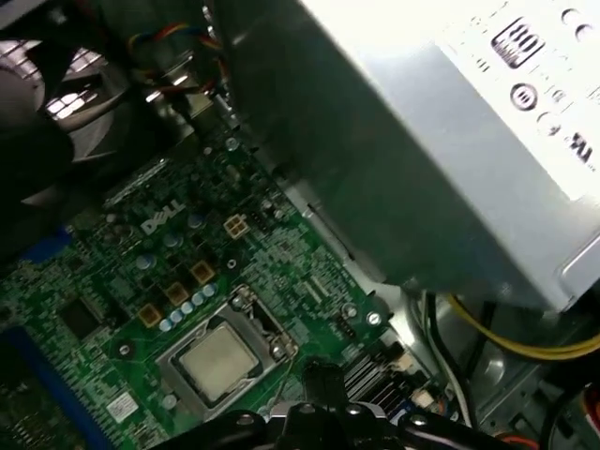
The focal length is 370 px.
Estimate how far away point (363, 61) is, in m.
0.082
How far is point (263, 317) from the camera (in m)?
0.209
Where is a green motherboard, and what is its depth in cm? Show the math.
Location: (186, 302)
Edge pixels: (78, 397), (302, 217)
Size in the image = sqrt((302 - 78)**2 + (397 - 217)**2) = 287 px
True size ~ 15.9 cm
Depth = focal length * true size / size in the image = 370 * 15.9 / 287 = 20.5 cm
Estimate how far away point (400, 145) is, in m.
0.088
